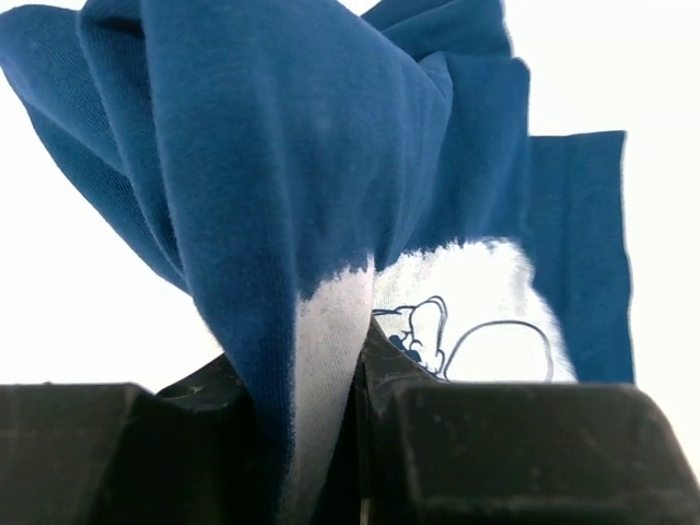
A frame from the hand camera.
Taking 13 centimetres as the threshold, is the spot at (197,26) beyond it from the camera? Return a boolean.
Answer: False
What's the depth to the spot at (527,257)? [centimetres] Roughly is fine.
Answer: The spot at (527,257) sits about 19 centimetres away.
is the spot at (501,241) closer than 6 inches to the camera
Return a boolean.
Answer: False
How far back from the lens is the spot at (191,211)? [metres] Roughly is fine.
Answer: It's about 0.07 metres away.
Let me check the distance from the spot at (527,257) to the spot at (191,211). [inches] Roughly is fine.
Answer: ~6 inches
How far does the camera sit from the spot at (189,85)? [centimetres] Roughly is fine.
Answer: Maybe 7 centimetres.
